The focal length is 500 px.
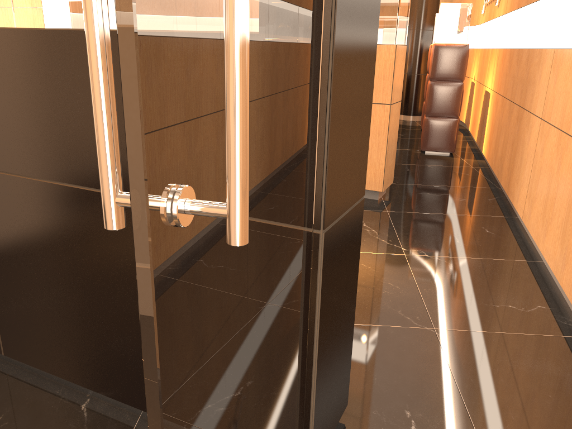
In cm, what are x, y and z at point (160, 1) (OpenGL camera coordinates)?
(-12, 20, -46)

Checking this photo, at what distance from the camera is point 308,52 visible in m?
1.08

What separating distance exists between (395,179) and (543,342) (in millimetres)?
3270

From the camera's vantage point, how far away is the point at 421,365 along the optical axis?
235 centimetres

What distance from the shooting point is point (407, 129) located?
30.2 feet

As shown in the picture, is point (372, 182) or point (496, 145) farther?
point (496, 145)

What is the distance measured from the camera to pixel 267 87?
813mm

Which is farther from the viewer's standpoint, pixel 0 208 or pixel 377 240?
pixel 377 240

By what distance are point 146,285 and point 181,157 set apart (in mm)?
140

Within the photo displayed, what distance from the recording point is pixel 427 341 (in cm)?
254

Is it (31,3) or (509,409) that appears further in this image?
(509,409)

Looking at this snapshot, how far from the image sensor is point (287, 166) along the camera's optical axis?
101 centimetres

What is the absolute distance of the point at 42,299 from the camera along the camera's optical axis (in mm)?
2005

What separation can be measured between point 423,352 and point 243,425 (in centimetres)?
177

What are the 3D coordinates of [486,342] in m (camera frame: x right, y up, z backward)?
(1.03, -0.66, -2.55)

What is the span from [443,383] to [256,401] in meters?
1.53

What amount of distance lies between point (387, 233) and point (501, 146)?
7.24ft

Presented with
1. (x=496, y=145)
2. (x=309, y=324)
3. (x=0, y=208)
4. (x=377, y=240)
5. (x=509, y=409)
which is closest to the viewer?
(x=309, y=324)

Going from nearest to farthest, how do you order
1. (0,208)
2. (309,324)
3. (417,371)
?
(309,324), (0,208), (417,371)

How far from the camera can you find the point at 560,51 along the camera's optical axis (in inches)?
138

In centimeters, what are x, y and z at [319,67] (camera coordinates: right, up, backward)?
(8, 36, -121)

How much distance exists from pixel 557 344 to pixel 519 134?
2.56 meters

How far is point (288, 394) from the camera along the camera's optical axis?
1.28 metres
